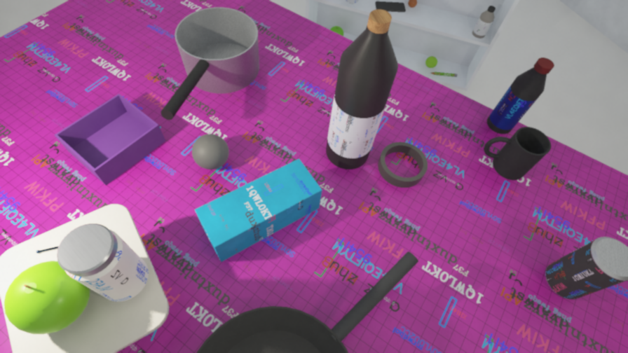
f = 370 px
- the ball @ 210,151 camera depth: 26.2 inches
- the can @ 589,268 camera depth: 21.8 inches
- the bottle @ 362,93 camera depth: 22.0 inches
- the surface at 121,169 camera depth: 27.3 inches
